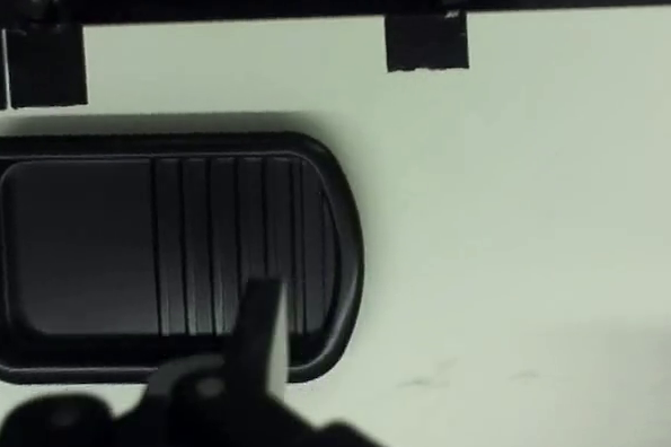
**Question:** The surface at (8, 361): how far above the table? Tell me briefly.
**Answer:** It's 2.8 cm up.

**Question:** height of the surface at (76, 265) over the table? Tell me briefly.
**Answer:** It's 0.0 cm up.

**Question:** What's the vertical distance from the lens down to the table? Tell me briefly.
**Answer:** It's 51.8 cm up.

